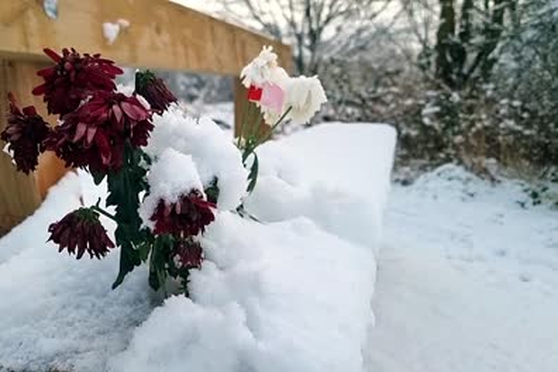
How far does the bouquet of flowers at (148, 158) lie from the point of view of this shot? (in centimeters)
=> 72.5 cm
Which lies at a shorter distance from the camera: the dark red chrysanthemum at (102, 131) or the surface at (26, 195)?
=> the dark red chrysanthemum at (102, 131)
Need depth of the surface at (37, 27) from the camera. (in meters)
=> 0.897 m
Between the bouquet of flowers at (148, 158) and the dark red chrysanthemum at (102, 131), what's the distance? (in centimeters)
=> 10.0 cm
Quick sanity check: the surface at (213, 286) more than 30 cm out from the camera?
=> yes
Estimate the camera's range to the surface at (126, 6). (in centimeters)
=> 108.2 cm
